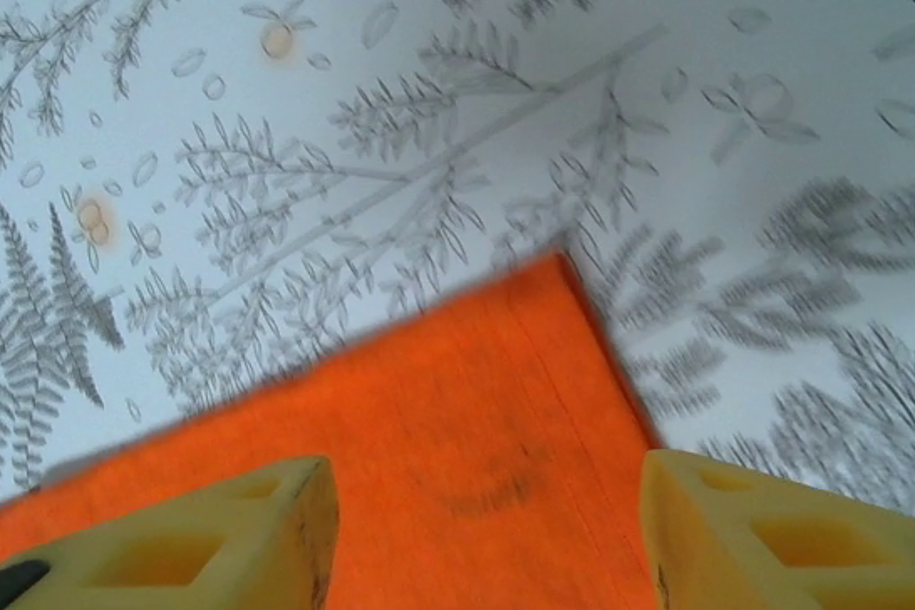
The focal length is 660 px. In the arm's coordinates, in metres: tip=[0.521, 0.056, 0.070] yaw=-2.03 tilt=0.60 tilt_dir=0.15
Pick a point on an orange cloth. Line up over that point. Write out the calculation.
Orange cloth: pixel (485, 439)
Where the gripper would land: (568, 411)
Offset right in the image ≈ -0.020 m
Offset up in the image ≈ -0.008 m
Image right, in the arm's axes = (cos(yaw), sin(yaw)) = (cos(-2.03), sin(-2.03)) = (-0.443, -0.896)
Image up, in the arm's axes = (-sin(yaw), cos(yaw)) = (0.896, -0.443)
Move = offset right × image right + offset up × image up = -0.020 × (-0.443, -0.896) + (-0.008) × (0.896, -0.443) = (0.002, 0.021) m
Goal = tip + move = (0.521, 0.056) + (0.002, 0.021) = (0.523, 0.077) m
Length of the move = √(0.002² + 0.021²) = 0.021 m
Already lined up (within 0.02 m)? 0.021 ≥ 0.02, so no
